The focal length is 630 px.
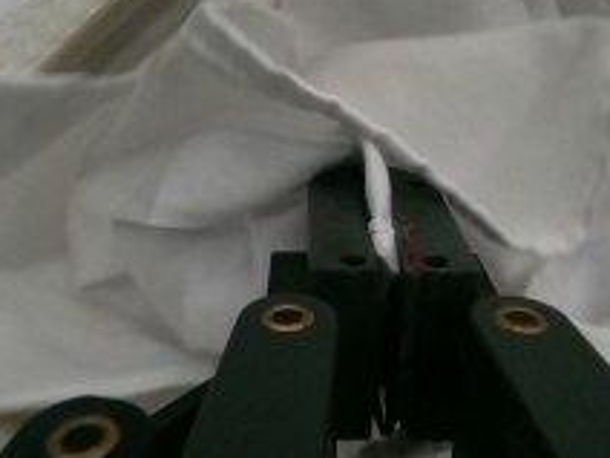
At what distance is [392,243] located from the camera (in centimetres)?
8.7

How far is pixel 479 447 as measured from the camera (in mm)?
72

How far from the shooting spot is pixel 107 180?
11.2cm

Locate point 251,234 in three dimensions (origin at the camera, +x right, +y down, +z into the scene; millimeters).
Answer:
(-9, 1, 103)

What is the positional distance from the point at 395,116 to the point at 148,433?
0.213ft

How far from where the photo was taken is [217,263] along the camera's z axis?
10.3 cm

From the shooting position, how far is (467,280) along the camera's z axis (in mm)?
79

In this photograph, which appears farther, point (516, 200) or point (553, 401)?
point (516, 200)

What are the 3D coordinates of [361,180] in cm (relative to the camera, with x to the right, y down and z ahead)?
(0.9, -0.8, 10.2)

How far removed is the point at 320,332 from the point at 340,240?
20mm

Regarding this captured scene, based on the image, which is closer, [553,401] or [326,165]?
[553,401]

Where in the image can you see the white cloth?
[502, 87]

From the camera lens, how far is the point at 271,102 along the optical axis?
102 mm

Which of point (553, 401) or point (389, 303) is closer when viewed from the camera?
point (553, 401)

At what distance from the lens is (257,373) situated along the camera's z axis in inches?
2.46

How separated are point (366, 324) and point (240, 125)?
4.2cm

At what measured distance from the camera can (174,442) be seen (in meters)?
0.064

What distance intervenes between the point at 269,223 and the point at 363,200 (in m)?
0.017
